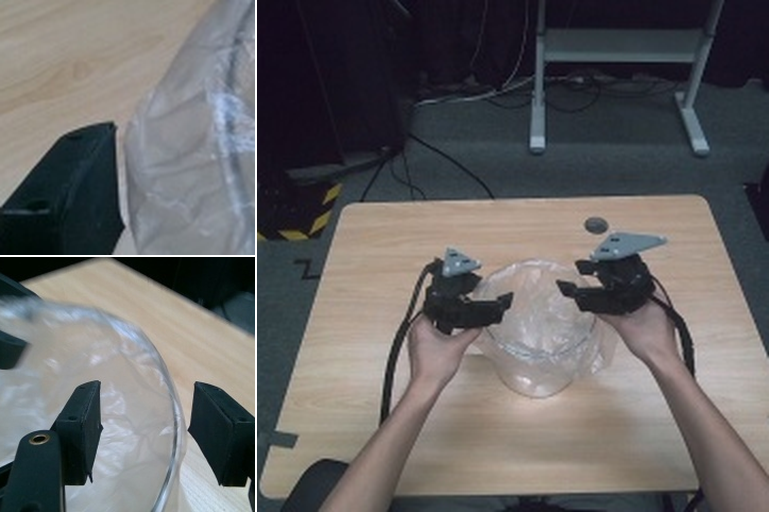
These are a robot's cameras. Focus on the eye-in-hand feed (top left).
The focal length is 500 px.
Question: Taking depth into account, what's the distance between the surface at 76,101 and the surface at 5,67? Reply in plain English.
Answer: A straight line from the surface at 76,101 to the surface at 5,67 would be 51 mm long.

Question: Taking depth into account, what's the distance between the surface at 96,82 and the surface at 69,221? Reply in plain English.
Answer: A straight line from the surface at 96,82 to the surface at 69,221 would be 234 mm long.

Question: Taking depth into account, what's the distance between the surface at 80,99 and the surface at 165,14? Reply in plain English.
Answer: A straight line from the surface at 80,99 to the surface at 165,14 would be 91 mm long.

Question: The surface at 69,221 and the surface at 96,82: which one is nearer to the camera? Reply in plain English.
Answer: Measured from the camera, the closer of the surface at 69,221 and the surface at 96,82 is the surface at 69,221.

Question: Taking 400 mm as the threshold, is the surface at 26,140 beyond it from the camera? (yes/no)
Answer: no

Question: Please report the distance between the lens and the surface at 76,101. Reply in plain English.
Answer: Relative to the camera, the surface at 76,101 sits at a depth of 296 mm.

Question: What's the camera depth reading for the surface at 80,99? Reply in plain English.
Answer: The distance from the camera to the surface at 80,99 is 296 mm.

